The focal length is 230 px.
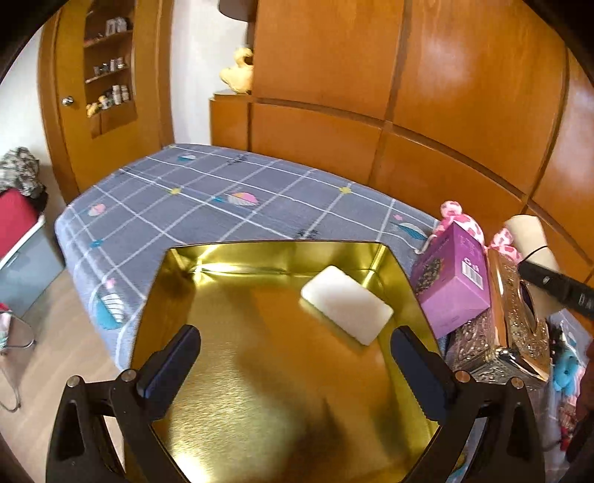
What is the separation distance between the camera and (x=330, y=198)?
1.441 ft

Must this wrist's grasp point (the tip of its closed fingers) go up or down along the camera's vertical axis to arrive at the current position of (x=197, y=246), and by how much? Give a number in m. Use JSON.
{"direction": "up", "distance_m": 0.050}

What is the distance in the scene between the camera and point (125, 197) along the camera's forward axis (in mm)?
411

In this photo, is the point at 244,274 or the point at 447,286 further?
the point at 244,274

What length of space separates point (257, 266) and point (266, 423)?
18.2 cm

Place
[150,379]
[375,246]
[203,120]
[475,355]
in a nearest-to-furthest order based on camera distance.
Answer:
[150,379], [475,355], [375,246], [203,120]

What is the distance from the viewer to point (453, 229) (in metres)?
0.23

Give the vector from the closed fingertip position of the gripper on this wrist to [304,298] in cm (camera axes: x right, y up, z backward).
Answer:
(1.1, -1.1, -13.3)

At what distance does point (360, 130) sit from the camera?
0.45 m

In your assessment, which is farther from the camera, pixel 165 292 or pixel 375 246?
pixel 375 246

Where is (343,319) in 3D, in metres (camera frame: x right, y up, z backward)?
(0.053, -0.065, -0.237)

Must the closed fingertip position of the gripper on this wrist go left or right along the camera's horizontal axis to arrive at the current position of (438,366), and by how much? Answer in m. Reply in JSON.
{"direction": "right", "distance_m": 0.056}

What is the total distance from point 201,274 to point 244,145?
532 millimetres

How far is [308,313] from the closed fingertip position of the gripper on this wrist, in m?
0.12

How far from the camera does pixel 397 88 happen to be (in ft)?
1.13

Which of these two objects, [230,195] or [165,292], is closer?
[165,292]

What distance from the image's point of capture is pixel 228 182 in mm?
465

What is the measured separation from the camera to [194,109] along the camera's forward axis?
1.24 m

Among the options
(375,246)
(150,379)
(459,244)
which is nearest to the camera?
(150,379)

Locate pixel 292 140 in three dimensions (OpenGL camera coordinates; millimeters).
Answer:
(-6, 320, -557)

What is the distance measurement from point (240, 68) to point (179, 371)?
77.6 centimetres

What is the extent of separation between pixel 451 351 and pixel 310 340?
0.543 feet

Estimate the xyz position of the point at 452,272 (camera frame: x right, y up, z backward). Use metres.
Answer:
(0.151, -0.012, -0.181)

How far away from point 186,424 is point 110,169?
69.42 inches

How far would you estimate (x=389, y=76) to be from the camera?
0.33 metres

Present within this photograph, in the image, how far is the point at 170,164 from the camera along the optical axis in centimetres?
54.3

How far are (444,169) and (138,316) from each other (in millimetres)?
611
